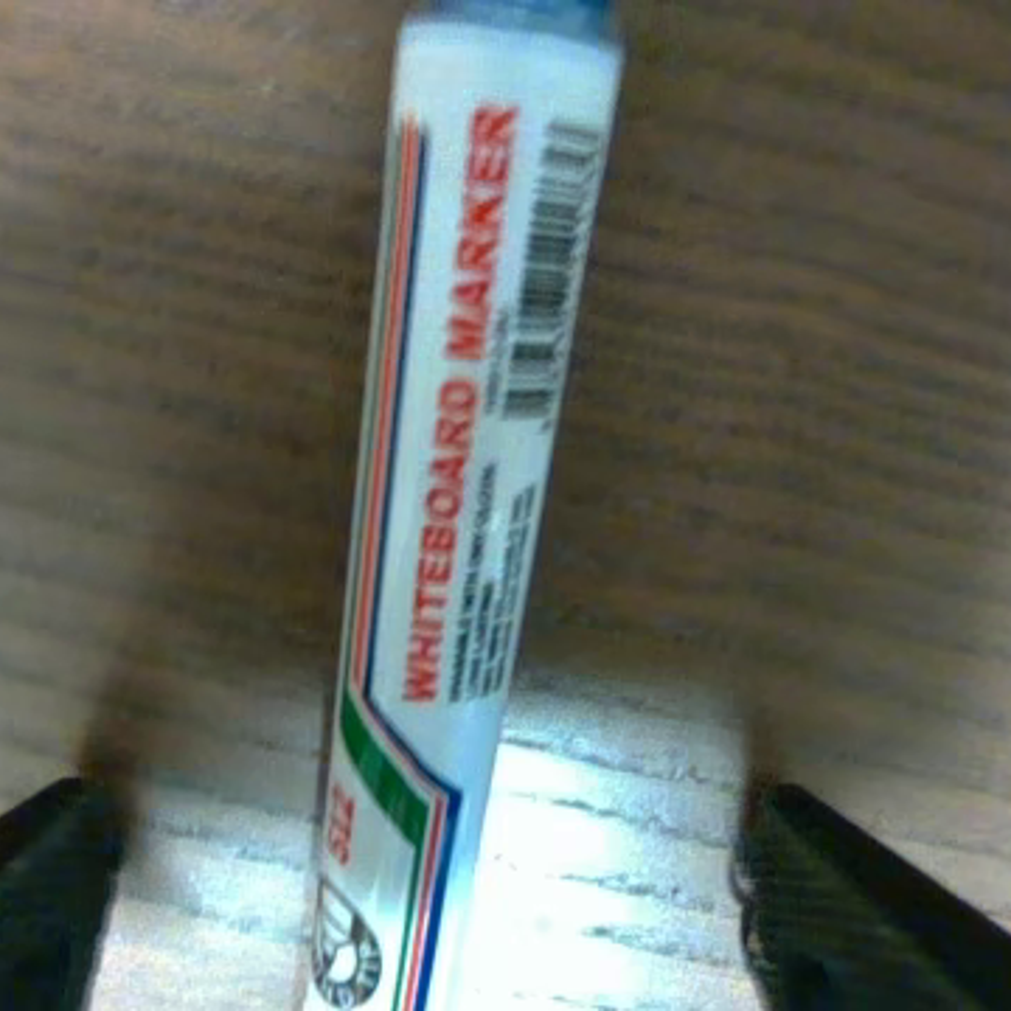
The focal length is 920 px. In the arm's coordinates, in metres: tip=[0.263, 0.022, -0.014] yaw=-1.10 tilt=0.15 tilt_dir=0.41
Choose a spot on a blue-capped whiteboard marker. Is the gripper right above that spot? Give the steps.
Blue-capped whiteboard marker: at (461, 506)
Going straight down, the gripper lands at: (416, 829)
Gap right in the image ≈ 0.003 m
Gap up in the image ≈ 0.040 m
Image right, in the arm's axes = (cos(yaw), sin(yaw)) = (cos(-1.10), sin(-1.10)) = (0.454, -0.891)
Image up, in the arm's axes = (-sin(yaw), cos(yaw)) = (0.891, 0.454)
Move = gap right × image right + gap up × image up = 0.003 × (0.454, -0.891) + 0.040 × (0.891, 0.454) = (0.037, 0.015) m
New position = tip + move = (0.263, 0.022) + (0.037, 0.015) = (0.300, 0.037) m
Length of the move = √(0.037² + 0.015²) = 0.040 m
Lined up (within 0.02 m)? 0.040 ≥ 0.02, so no
